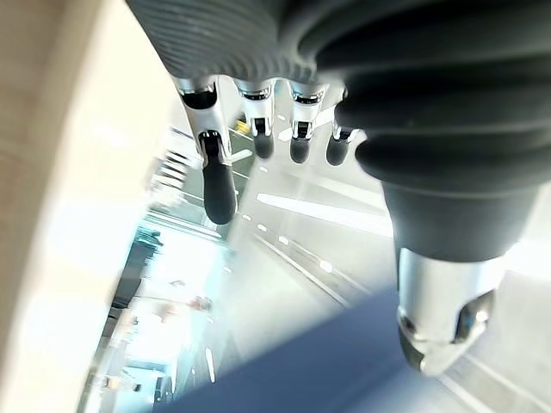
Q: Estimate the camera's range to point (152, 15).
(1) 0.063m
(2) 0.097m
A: 1
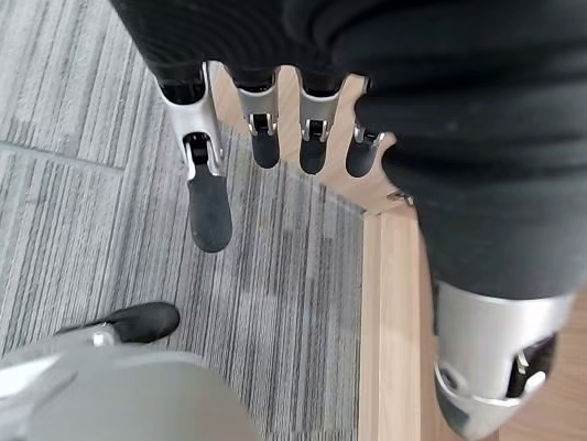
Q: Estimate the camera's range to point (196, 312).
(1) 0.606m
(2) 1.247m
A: 1
